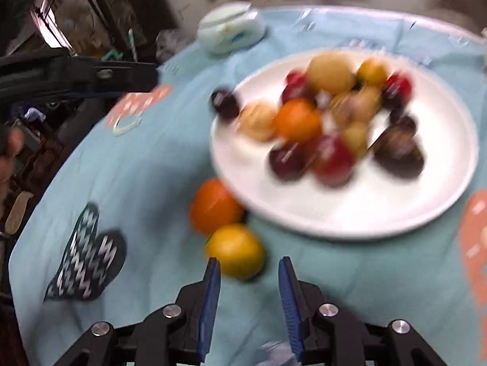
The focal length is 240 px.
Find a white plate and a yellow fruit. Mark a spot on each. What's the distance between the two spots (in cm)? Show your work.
White plate: at (333, 214), depth ≈ 17.2 cm
Yellow fruit: at (236, 249), depth ≈ 15.5 cm
Offset across the image ≈ 7.3 cm
Depth offset = 17.2 - 15.5 = 1.7 cm
Distance = sqrt(offset across the image^2 + depth offset^2) = sqrt(7.3^2 + 1.7^2) = 7.5 cm
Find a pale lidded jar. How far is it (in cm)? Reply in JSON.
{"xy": [232, 29], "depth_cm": 35.3}
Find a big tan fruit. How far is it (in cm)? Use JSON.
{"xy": [330, 71], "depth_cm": 18.7}
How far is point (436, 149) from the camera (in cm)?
16.9
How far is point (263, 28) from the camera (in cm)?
38.3
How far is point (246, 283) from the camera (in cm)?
17.1
